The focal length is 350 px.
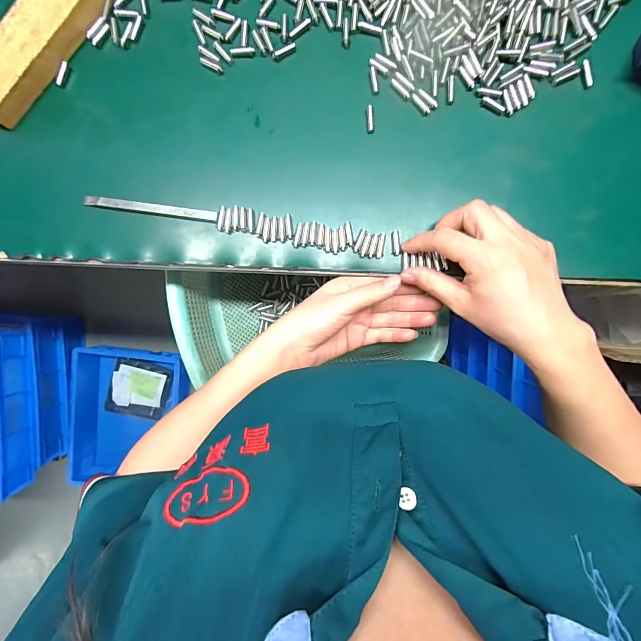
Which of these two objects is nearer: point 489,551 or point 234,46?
point 489,551

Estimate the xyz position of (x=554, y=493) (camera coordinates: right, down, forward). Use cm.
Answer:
(12.1, 9.0, 18.2)

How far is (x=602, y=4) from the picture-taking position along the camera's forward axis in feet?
1.025

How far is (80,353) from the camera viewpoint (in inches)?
39.06

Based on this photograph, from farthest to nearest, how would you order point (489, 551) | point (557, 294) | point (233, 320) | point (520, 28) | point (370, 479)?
point (233, 320)
point (520, 28)
point (557, 294)
point (370, 479)
point (489, 551)

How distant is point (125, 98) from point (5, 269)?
3.324 feet

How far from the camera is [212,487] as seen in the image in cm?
18.4

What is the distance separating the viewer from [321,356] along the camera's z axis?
1.058ft

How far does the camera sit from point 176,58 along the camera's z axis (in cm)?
32.2

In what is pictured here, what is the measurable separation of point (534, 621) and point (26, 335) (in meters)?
1.098

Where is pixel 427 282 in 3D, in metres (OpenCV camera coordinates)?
(0.089, -0.030, 0.301)

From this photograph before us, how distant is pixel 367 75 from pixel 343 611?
0.373 m

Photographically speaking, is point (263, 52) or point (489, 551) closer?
point (489, 551)

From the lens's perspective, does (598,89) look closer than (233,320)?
Yes

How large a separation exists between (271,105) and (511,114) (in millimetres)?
209

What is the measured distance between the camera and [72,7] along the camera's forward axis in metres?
0.300

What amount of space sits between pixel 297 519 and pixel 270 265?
0.216 meters

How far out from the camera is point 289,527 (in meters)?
0.168

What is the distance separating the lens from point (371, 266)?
1.066 ft

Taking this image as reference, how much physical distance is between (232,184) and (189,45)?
0.121 meters

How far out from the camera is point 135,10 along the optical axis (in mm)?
321

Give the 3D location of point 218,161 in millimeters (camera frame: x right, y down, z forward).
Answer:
(-93, -143, 329)

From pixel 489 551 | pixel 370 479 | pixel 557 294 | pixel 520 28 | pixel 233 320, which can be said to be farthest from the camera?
pixel 233 320
